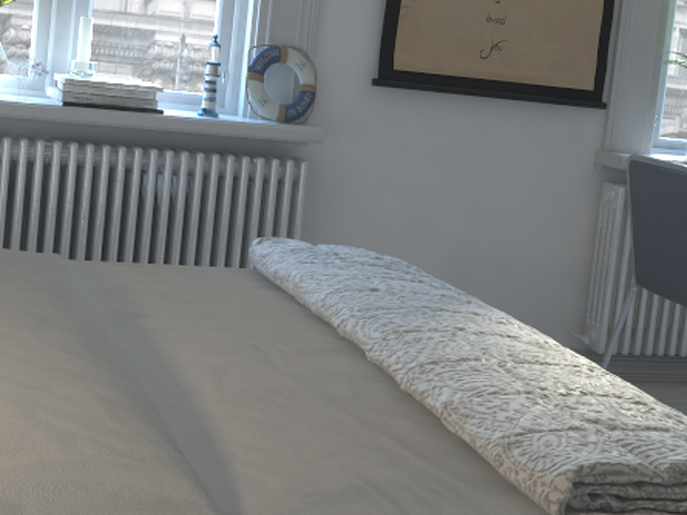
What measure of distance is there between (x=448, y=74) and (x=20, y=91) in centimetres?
125

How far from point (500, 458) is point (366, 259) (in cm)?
115

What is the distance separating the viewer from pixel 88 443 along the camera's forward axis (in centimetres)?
143

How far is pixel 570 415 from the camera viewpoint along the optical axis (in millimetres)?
1645

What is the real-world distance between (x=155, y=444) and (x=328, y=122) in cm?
273

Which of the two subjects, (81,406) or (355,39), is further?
(355,39)

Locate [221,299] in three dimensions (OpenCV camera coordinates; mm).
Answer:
(-202, 70, 2314)

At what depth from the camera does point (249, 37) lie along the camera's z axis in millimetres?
4009

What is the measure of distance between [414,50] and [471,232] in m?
0.61

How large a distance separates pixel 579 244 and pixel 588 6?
2.53 feet

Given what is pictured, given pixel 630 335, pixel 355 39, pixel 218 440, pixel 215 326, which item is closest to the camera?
pixel 218 440

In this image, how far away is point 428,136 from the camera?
13.8ft

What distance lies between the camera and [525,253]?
4.38 meters

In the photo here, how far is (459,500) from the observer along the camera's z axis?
1.47 meters

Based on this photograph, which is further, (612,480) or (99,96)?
(99,96)

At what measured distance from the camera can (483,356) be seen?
186 centimetres

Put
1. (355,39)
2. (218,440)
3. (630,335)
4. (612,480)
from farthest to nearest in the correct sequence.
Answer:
(630,335), (355,39), (218,440), (612,480)

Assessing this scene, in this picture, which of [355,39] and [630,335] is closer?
[355,39]

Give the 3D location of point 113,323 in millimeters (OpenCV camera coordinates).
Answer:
(-347, 98, 2116)

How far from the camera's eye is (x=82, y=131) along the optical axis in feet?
12.8

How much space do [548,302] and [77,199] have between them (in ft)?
5.04

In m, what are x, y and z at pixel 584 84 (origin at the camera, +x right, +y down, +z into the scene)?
(0.76, -0.55, 4.28)

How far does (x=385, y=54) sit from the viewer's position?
410 centimetres
